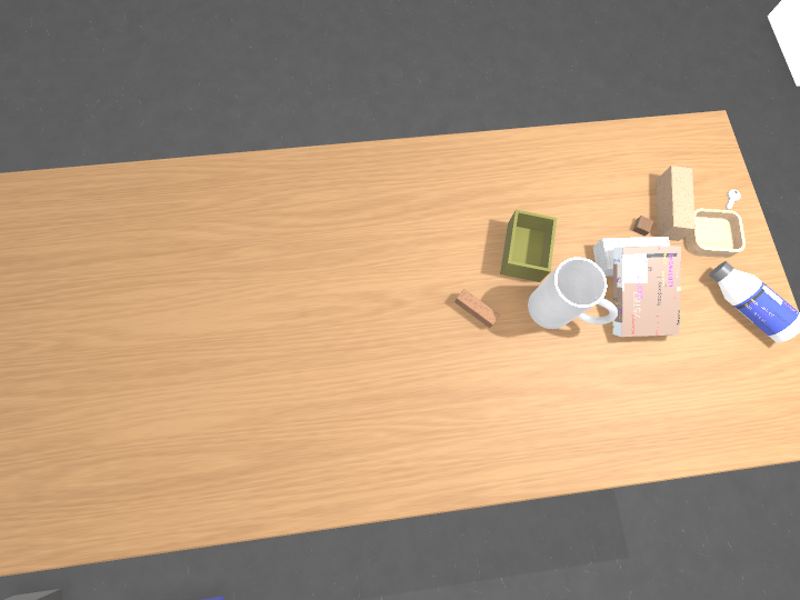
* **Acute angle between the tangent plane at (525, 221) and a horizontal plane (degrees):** 89°
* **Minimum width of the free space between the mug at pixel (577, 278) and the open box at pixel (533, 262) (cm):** 0.7 cm
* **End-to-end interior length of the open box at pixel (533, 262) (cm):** 7.5 cm
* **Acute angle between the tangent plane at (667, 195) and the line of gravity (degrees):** 2°
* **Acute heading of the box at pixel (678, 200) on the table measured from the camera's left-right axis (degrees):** 83°
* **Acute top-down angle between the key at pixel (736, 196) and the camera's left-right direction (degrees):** 67°
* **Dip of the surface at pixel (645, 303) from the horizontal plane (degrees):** 21°
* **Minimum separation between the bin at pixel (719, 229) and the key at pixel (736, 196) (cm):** 1.6 cm
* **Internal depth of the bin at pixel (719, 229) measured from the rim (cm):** 1.9 cm
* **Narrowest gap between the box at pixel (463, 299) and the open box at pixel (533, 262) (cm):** 5.9 cm
